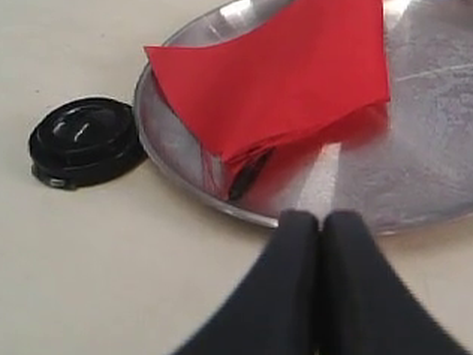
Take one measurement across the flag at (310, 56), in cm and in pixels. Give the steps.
Real size ≈ 14.7 cm
Edges: (179, 119), (383, 22)
Apparent size = √((383 − 179)² + (119 − 22)²) = 226 px
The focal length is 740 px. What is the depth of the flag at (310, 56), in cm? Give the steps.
Depth = focal length × real size / apparent size = 740 × 14.7 / 226 = 48.1 cm
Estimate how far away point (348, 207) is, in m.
0.38
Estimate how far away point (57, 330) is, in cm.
32.7
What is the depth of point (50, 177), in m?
0.40
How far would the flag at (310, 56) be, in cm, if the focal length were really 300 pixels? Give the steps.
Depth = focal length × real size / apparent size = 300 × 14.7 / 226 = 19.5 cm
